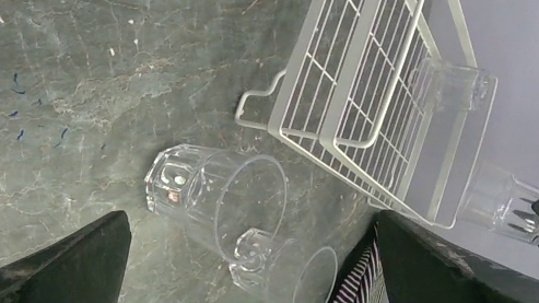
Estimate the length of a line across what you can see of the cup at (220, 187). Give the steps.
Physical span ≈ 7.1 cm
Edge pixels: (190, 236), (242, 153)
Span in pixels = √((242 - 190)² + (236 - 153)²) = 98 px
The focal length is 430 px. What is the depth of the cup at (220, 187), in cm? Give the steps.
Distance from the camera = focal length × physical span / span in pixels = 430 × 7.1 / 98 = 31.2 cm
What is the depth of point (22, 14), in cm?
24.7
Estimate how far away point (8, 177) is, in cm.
26.0
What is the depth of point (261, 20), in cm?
41.3
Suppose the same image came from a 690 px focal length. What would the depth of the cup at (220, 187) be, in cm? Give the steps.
Distance from the camera = focal length × physical span / span in pixels = 690 × 7.1 / 98 = 50.0 cm
